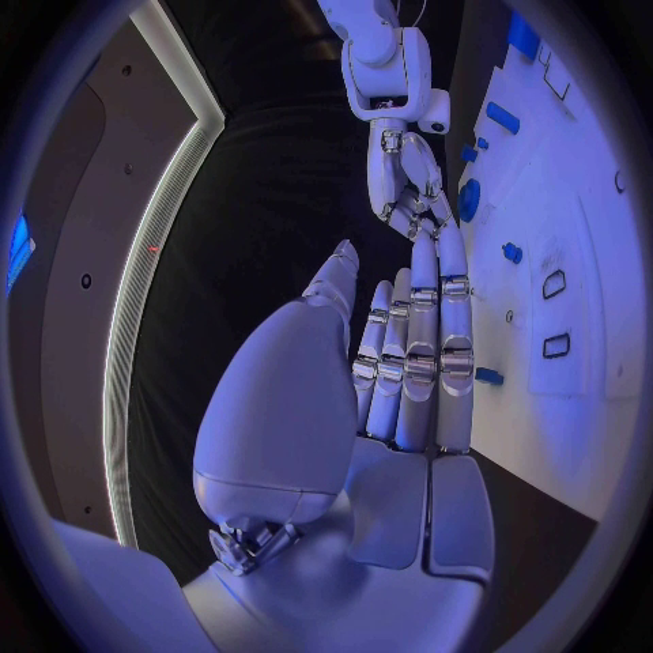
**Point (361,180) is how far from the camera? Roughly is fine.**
About 70 cm from the camera.

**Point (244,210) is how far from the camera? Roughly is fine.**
About 77 cm from the camera.

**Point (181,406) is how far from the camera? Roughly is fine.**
About 69 cm from the camera.

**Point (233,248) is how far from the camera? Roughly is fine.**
About 75 cm from the camera.

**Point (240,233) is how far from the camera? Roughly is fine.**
About 75 cm from the camera.

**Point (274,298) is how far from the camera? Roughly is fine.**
About 68 cm from the camera.

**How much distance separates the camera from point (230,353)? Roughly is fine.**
Roughly 68 cm from the viewpoint.

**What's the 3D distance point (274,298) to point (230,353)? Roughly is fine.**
I get 25 cm.

